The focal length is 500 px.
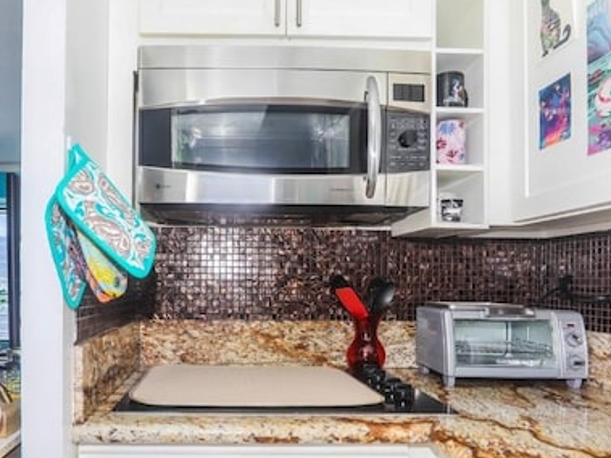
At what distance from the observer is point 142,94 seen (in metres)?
1.25

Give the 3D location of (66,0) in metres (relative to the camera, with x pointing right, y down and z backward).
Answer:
(-0.48, -0.46, -1.01)

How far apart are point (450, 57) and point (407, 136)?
31 cm

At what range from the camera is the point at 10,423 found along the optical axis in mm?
1104

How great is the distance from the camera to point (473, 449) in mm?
921

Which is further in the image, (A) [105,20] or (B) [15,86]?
(B) [15,86]

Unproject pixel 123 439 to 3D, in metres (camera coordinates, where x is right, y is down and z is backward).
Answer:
(-0.37, 0.43, -0.96)

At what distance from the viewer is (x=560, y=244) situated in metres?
1.72

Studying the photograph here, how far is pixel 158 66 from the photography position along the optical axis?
126cm

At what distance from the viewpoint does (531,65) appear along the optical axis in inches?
54.1

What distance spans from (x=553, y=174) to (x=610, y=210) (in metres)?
0.15

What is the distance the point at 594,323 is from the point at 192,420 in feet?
3.91

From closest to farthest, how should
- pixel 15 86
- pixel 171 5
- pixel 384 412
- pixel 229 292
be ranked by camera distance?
pixel 384 412, pixel 171 5, pixel 229 292, pixel 15 86

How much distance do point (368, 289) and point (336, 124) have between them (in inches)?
22.1

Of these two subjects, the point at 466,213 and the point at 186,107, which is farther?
the point at 466,213

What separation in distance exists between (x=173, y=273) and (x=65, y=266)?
0.69 meters

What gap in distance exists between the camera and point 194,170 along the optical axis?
1245 millimetres

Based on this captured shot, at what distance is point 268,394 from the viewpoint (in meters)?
1.22

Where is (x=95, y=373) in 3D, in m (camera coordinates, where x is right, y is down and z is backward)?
(-0.49, 0.34, -1.11)

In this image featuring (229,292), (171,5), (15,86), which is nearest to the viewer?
(171,5)

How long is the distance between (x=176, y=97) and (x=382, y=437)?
3.02 feet

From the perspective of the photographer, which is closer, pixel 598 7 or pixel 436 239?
pixel 598 7

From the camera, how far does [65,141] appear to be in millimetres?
979
